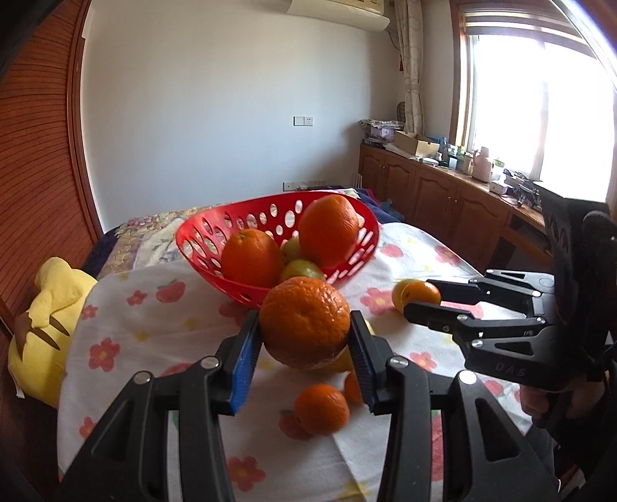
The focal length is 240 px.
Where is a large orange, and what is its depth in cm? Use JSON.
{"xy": [303, 314], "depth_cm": 9.9}
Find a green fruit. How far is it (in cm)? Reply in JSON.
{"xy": [299, 267], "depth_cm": 26.5}
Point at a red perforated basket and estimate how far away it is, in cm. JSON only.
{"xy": [202, 236], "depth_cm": 29.8}
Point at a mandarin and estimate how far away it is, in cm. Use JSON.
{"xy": [251, 258], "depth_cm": 26.0}
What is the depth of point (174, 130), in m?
1.478
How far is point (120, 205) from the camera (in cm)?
159.2
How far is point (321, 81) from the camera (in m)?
1.641
